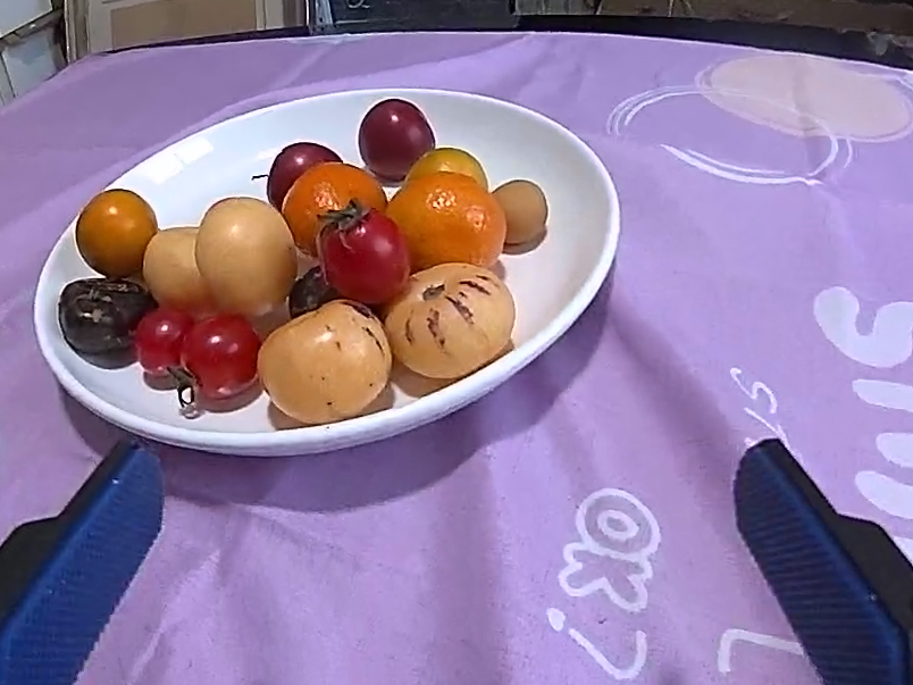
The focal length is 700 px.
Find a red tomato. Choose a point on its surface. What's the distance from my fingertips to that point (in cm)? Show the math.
Where the fingertips would meet: at (452, 445), depth ≈ 12.9 cm
Red tomato: at (366, 267), depth ≈ 22.9 cm
Forward = object depth − fingertip depth = 22.9 − 12.9 = 10.0 cm
Right of the fingertips ≈ -2.8 cm
Down from the fingertips ≈ -3.2 cm
Distance = √(forward² + right² + down²) = √(10.0² + (-2.8)² + (-3.2)²) = 10.9 cm
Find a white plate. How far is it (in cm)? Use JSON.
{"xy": [227, 159], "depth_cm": 37.9}
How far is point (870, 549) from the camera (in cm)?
7.3
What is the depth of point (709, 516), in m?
0.193
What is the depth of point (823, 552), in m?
0.076
